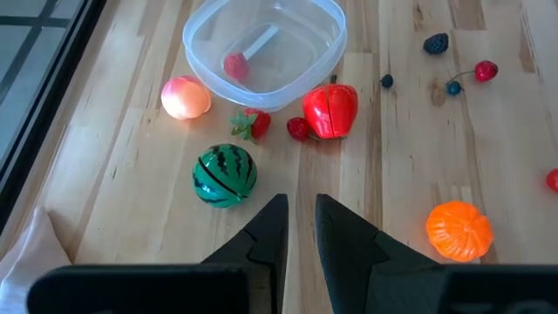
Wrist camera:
- Depth reading at the glowing peach-coloured ball near (185,94)? A rough figure will do.
- 12 inches
- Tell me which way, left or right, the TCP should go for the striped green ball near (225,171).
- left
- From the camera's perspective on the wrist, up or down to point at the glowing peach-coloured ball near (185,94)?
- up
- find the forward offset of the striped green ball near (225,171) from the fingertips along the gripper's pointing direction
A rough figure will do.
- 5 inches
- Sideways distance, fingertips to the glowing peach-coloured ball near (185,94)? A rough figure will do.
- left: 5 inches
